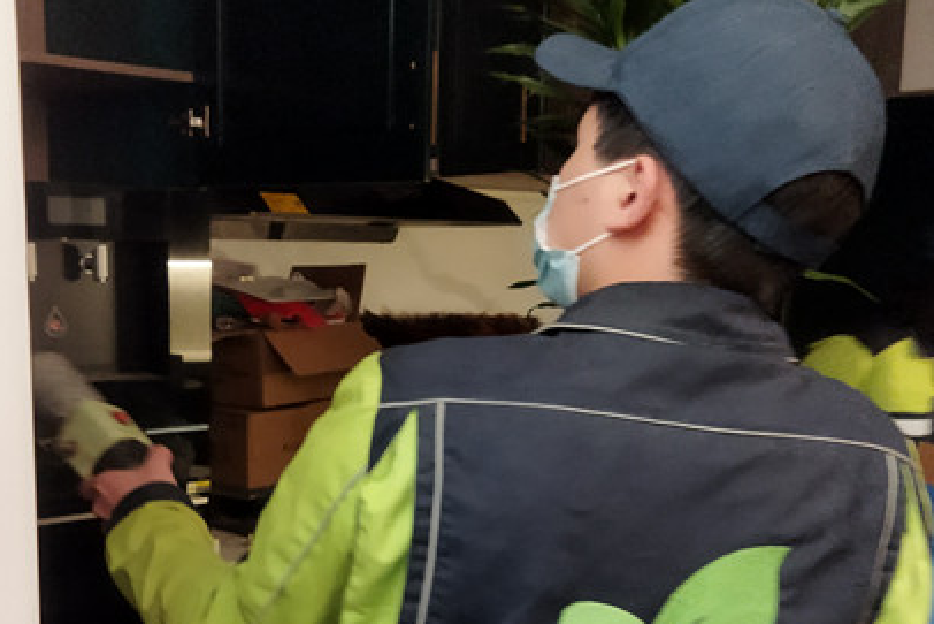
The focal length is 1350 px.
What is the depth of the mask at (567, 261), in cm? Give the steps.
Opposite edges: (626, 158), (563, 308)
Real span ~ 12.1 cm
Span in pixels = sqrt((626 - 563)**2 + (308 - 158)**2) = 163 px
Depth = focal length * real span / span in pixels = 1350 * 12.1 / 163 = 100.2 cm
